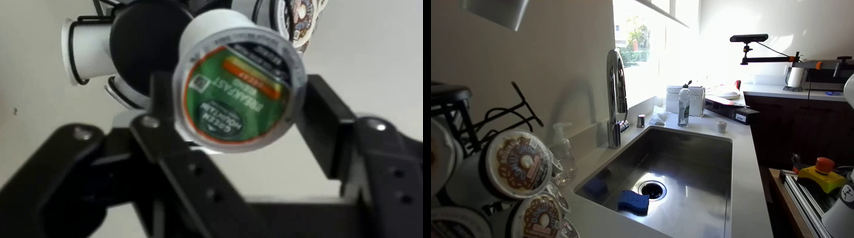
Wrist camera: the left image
The white coffee pod located at (236, 87) measures 2in across.
The white coffee pod located at (236, 87) lies at roughly 6in from the camera.
